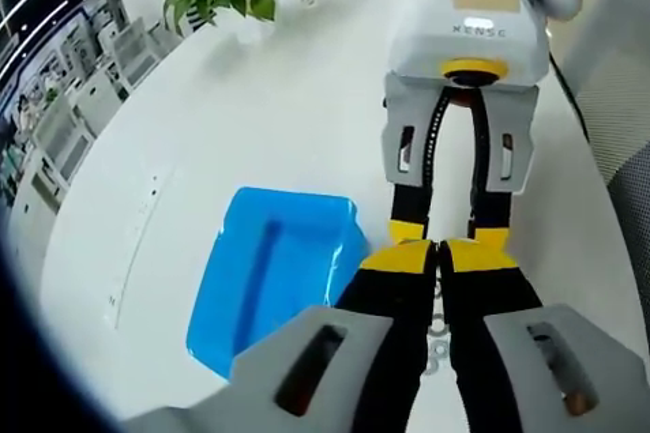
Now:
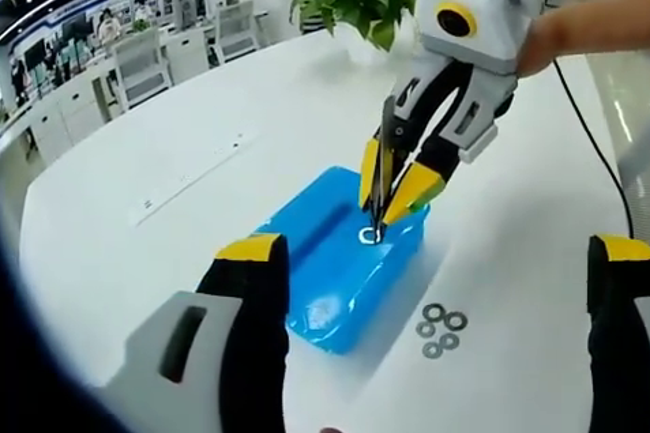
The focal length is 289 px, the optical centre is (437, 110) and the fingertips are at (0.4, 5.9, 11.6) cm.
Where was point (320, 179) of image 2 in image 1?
[232, 209]
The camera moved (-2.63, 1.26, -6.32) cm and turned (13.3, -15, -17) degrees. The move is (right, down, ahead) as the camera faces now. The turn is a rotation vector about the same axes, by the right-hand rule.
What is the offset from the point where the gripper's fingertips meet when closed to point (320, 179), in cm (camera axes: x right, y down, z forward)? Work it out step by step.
Same point in image 1: (232, 209)
Lens distortion: noticeable, but triangulation still works here
Without the rotation = (232, 209) rotated by (-13.3, 15, 17) degrees = (291, 217)
Parallax in y = 217 − 179 = 38 px
Pixels from centre = 217 − 110 = 107 px
Depth = (focal length × move down − pixels from centre × move ahead) ÷ parallax = (289 × 1.26 − 107 × (-6.32)) ÷ 38 = (364.14 − (-676.24)) ÷ 38 = 1040.38 ÷ 38 = 27.4 cm
Right of the camera ≈ -12.0 cm
Down from the camera ≈ 7.0 cm
From the fingertips = (right, down, depth) − fingertips = (-12.0, 7.0, 27.4) − (0.4, 5.9, 11.6) = (-12.4, 1.1, 15.8) cm
Is that point where the fingertips would close? no
